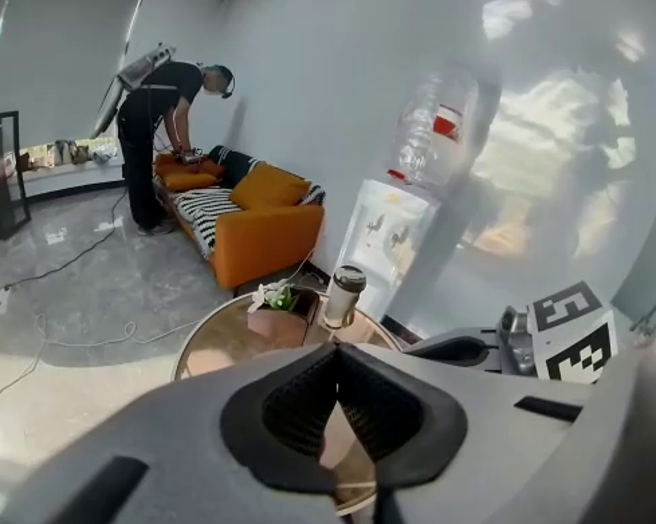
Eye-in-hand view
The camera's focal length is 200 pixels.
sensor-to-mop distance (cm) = not in view
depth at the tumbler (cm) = 51.5
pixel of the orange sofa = (260, 224)
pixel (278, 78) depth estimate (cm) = 117.0
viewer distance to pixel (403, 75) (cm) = 73.1
